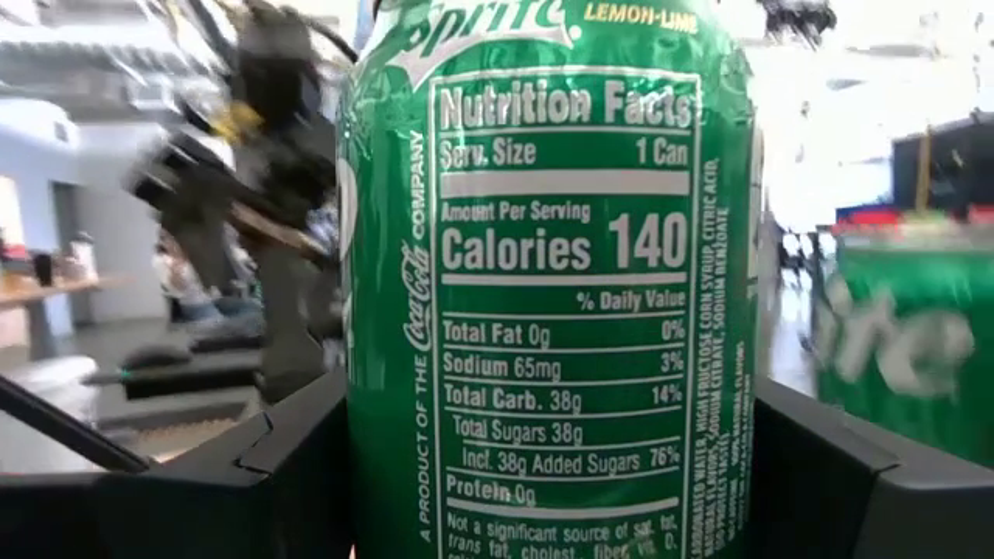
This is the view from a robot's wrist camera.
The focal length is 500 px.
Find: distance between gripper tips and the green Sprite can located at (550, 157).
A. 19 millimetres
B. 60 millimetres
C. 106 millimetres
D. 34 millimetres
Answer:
B
